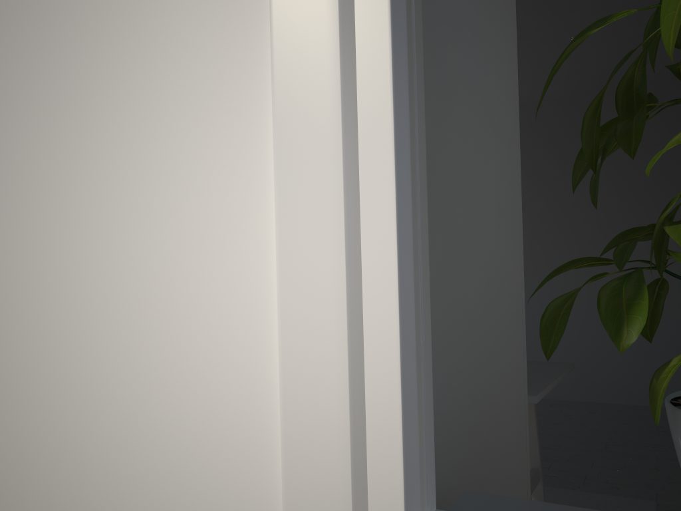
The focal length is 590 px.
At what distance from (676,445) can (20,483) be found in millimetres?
444

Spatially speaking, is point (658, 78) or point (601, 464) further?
point (658, 78)

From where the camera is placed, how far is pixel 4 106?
0.43 meters

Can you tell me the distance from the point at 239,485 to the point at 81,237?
0.19 metres

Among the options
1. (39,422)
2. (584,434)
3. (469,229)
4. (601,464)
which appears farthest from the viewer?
(584,434)

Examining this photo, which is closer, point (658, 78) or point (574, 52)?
point (574, 52)

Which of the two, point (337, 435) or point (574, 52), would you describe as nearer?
point (337, 435)

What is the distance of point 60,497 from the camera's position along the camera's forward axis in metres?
0.40

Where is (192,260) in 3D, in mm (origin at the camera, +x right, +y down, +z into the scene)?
(-85, -10, 338)

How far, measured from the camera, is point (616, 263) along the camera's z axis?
37cm

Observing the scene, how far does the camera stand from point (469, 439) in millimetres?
672

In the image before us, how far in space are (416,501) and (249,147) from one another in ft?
0.65

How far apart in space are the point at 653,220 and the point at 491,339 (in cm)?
455

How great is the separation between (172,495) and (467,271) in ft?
1.43

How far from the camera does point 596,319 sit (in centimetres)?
487

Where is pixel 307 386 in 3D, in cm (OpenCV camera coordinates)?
(-2, 5, 29)

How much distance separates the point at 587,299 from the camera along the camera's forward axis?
4.90 metres

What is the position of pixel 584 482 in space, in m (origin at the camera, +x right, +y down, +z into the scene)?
(1.24, 1.03, 2.99)

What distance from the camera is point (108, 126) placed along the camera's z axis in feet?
1.23

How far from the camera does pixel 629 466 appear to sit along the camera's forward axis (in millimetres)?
3196

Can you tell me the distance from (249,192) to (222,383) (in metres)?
0.11

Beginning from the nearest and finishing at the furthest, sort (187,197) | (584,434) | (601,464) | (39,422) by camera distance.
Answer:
(187,197), (39,422), (601,464), (584,434)

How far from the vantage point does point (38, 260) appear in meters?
0.41
